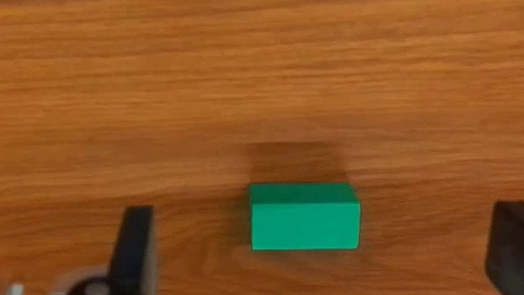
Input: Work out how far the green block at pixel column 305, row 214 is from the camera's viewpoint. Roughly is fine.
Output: About 14 in.
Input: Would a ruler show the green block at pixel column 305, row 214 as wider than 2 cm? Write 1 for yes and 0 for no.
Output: 1
